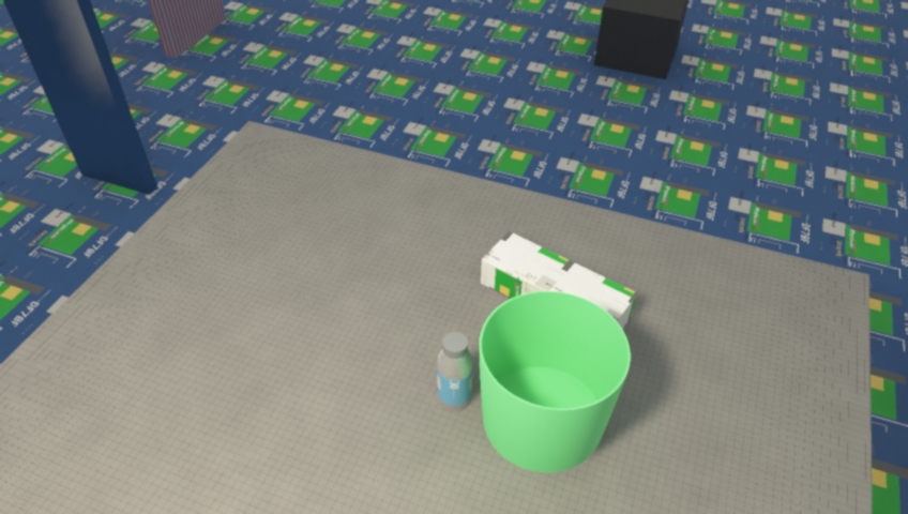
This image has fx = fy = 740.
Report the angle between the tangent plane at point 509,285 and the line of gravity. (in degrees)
0
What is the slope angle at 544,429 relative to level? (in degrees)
87
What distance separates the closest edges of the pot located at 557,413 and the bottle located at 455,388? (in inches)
0.5
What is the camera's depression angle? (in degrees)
45
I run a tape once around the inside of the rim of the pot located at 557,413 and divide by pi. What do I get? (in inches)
6.4
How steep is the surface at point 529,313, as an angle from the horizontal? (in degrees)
87
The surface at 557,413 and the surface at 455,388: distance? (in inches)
6.5
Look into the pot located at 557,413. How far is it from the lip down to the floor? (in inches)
5.4
